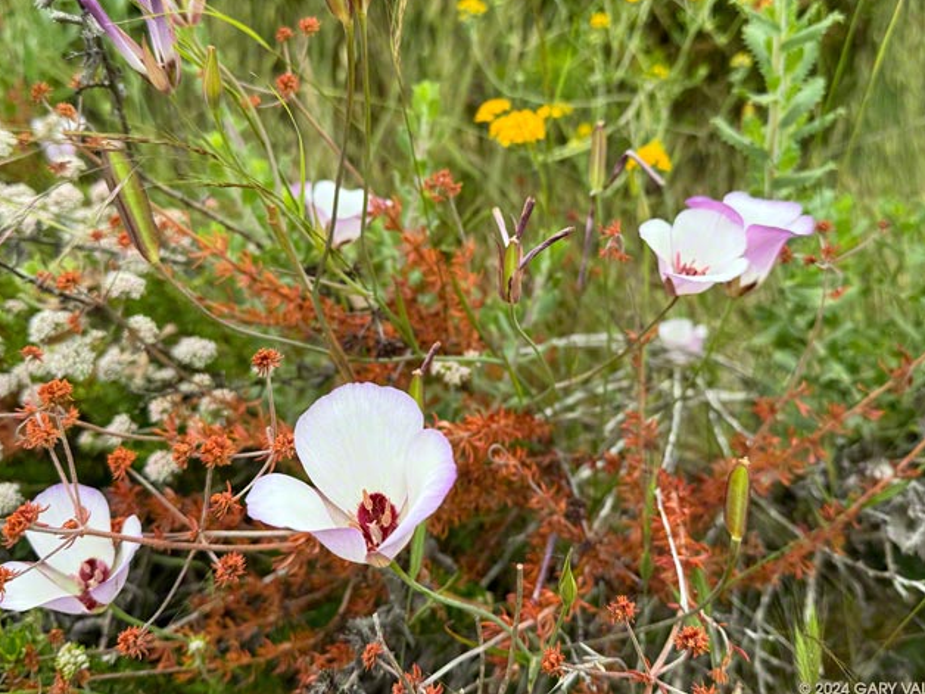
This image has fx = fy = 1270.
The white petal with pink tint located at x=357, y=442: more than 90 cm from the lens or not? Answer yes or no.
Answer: No
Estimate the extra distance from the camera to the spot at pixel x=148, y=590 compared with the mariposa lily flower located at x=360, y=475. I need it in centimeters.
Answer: 12.9
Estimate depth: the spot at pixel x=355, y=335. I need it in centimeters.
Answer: 50.4
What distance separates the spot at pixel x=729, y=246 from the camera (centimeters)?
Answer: 43.2
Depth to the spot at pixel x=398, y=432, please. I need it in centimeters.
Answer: 37.2
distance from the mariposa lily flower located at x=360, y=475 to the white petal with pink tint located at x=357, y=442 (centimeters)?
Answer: 1.0
